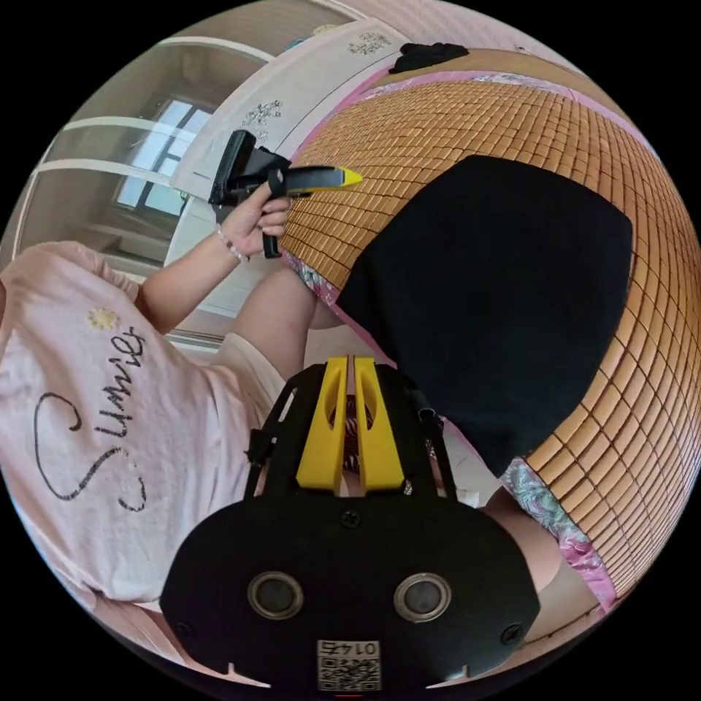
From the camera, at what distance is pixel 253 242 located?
242mm

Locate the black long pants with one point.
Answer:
[496,292]

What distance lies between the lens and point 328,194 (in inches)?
13.30
